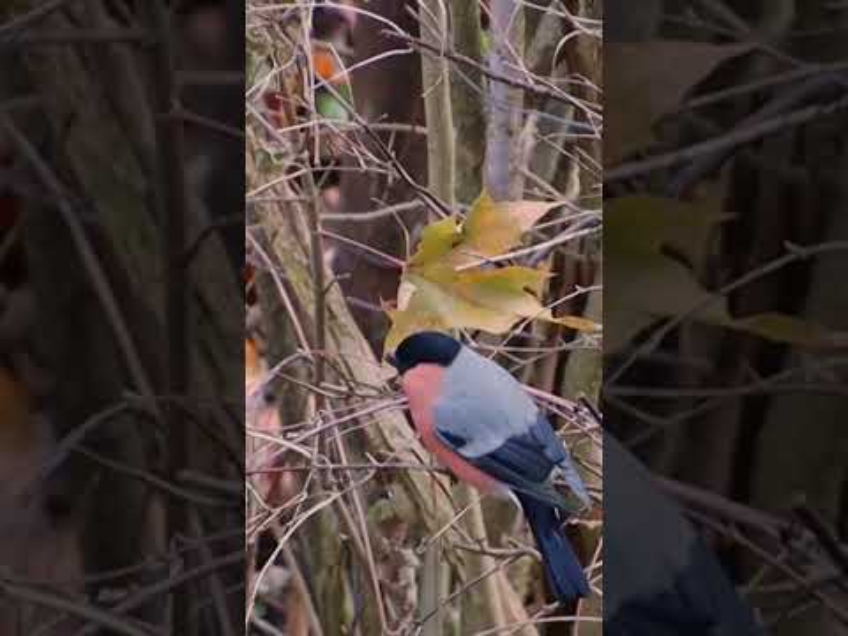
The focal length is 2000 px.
1. wondering how long the bullfinch located at 497,442 is
In inches, please. Format: JSON
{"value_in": 5.7}
2. Let's figure out how wide the bullfinch located at 497,442 is. In inches, please. Format: JSON
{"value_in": 2.0}
3. please estimate depth for the yellow maple leaf located at 472,280
In inches, please. Format: JSON
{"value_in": 37.2}
4. depth from camera for the bullfinch located at 497,442
In inches, please. Format: JSON
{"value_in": 37.1}
